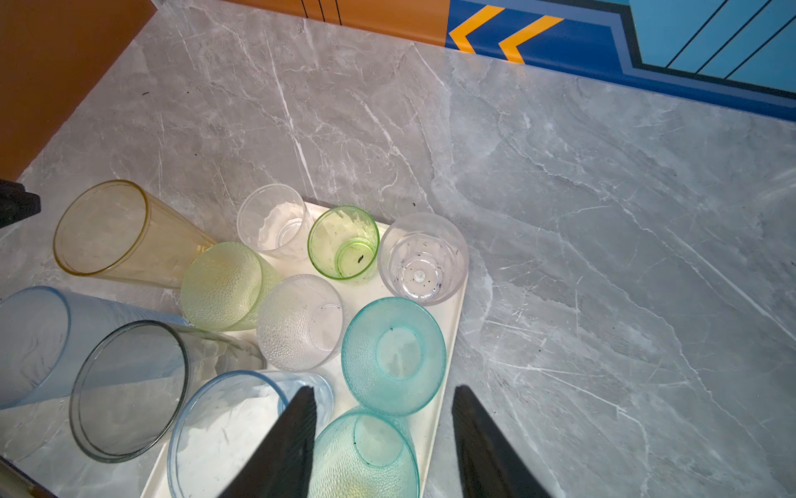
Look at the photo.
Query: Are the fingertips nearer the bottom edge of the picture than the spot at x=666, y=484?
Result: Nope
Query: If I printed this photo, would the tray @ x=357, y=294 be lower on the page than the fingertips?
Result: Nope
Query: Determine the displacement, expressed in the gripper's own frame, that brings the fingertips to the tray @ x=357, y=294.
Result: Left by 3.4 centimeters / down by 12.1 centimeters / forward by 21.6 centimeters
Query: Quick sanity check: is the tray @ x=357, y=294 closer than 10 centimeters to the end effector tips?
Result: Nope
